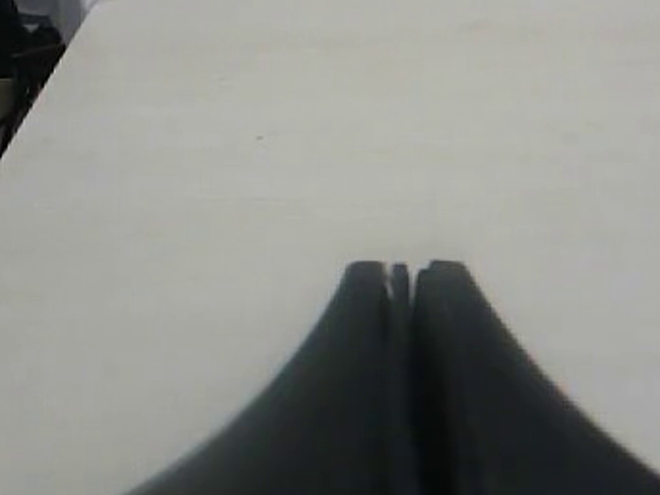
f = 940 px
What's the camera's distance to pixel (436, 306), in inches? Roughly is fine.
~4 inches

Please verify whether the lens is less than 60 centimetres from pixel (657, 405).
yes

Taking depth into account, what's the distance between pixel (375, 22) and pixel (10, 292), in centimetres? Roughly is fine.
~28 centimetres

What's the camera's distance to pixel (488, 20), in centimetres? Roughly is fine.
~57 centimetres

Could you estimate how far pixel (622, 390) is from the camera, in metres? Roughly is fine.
~0.35 metres

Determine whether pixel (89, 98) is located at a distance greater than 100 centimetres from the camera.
no

